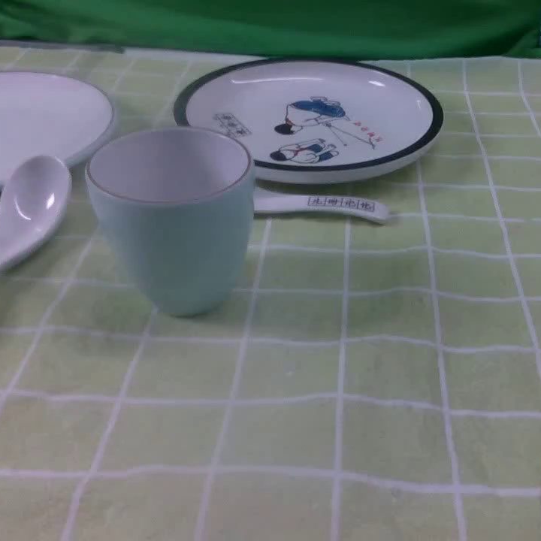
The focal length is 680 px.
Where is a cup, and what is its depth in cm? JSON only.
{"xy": [172, 219], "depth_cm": 28.4}
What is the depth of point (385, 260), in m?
0.378
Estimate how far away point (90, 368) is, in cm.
30.5
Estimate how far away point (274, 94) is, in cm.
52.0
